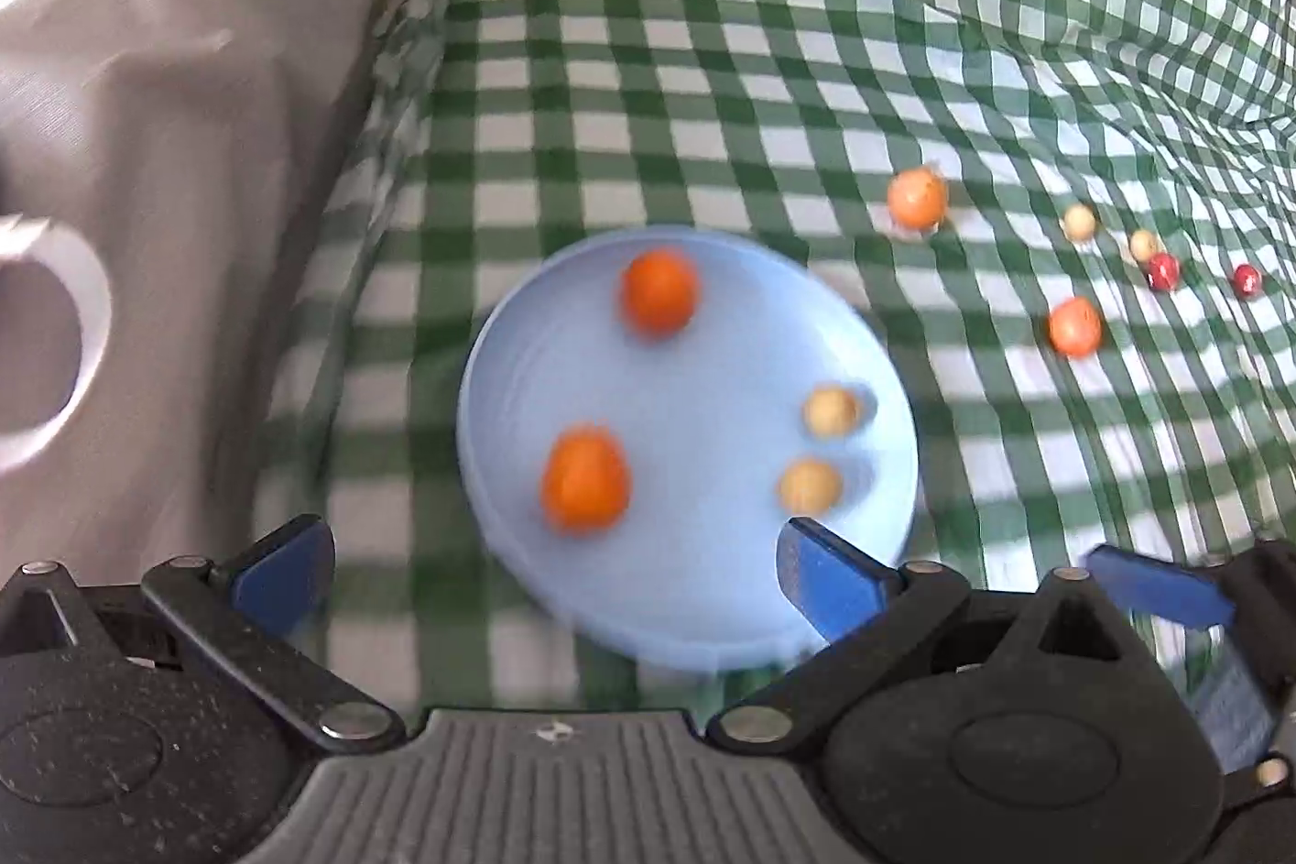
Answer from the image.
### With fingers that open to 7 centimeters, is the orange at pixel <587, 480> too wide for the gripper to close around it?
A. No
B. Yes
A

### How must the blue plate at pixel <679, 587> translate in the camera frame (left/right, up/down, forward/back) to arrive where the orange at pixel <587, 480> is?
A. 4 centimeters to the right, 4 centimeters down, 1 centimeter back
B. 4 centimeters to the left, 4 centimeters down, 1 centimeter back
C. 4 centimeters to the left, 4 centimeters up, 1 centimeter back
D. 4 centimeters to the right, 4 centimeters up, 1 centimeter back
C

